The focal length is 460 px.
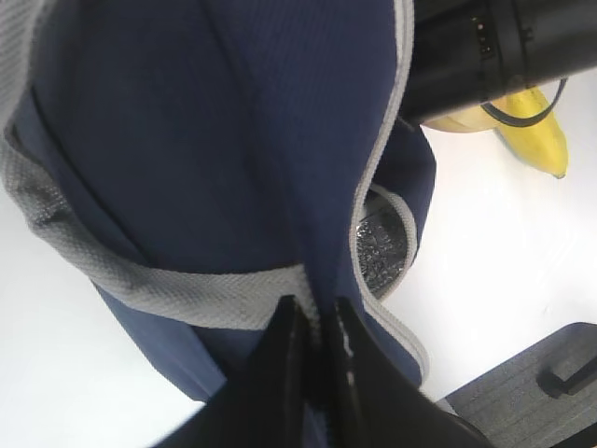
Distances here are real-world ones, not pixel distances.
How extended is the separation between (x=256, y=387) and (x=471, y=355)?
0.35 metres

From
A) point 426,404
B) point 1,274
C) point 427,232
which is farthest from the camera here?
point 427,232

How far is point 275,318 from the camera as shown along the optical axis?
0.10 m

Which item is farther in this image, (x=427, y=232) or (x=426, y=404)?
(x=427, y=232)

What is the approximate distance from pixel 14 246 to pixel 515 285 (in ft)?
1.22

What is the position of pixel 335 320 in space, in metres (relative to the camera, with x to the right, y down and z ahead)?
(0.008, 0.025, 0.101)

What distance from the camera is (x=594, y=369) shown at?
1.36 m

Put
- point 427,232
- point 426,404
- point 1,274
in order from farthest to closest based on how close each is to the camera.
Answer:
point 427,232 → point 1,274 → point 426,404

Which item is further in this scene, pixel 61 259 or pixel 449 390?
pixel 449 390

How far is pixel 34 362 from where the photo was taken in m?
0.28

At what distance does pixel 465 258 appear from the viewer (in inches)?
14.70

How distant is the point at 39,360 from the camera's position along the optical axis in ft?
0.92

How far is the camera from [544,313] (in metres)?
0.40

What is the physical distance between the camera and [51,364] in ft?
0.93

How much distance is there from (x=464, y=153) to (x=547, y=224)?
105 millimetres

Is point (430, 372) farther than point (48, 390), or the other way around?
point (430, 372)

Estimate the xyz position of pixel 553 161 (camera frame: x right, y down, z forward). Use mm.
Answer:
(201, -38, 365)

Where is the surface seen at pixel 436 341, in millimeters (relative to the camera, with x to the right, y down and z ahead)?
(110, 106, 369)

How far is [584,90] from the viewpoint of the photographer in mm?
402

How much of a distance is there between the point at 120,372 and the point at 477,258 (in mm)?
279

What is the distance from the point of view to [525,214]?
39.0cm

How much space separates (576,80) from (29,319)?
45.5 centimetres

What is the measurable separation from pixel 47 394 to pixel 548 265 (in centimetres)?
39.4
